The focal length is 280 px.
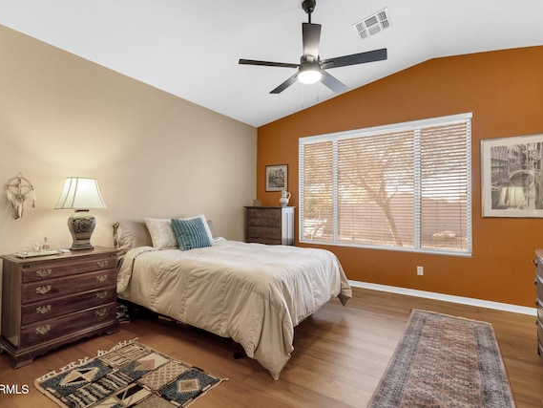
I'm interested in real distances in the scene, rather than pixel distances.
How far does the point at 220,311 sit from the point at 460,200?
3.33m

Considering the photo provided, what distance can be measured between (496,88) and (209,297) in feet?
13.4

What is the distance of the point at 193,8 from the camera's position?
8.11ft

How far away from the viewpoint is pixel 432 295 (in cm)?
379

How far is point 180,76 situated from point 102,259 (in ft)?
7.76

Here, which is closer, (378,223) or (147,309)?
(147,309)

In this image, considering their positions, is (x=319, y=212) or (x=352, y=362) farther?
(x=319, y=212)

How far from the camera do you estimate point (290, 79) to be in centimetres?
282

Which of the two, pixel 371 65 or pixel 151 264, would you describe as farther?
pixel 371 65

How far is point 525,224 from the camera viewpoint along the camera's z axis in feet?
10.8

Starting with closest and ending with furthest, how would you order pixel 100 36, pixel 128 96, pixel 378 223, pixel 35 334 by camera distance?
pixel 35 334, pixel 100 36, pixel 128 96, pixel 378 223

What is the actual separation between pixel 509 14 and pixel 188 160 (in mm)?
4026

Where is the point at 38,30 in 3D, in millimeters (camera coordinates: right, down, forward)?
(-2104, -1567, 2479)

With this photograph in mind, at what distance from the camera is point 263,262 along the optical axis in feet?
8.43

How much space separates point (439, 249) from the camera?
3828 millimetres

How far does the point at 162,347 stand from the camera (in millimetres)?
2412

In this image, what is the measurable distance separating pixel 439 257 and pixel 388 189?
1.13 metres

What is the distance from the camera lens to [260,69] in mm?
3551

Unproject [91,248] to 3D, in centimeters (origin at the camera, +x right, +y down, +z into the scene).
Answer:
(-176, 44, 268)

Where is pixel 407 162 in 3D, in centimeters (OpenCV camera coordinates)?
(195, -59, 406)

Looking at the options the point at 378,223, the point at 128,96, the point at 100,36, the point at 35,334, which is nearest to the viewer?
the point at 35,334

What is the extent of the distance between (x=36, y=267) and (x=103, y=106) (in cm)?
187

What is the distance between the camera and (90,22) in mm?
2468
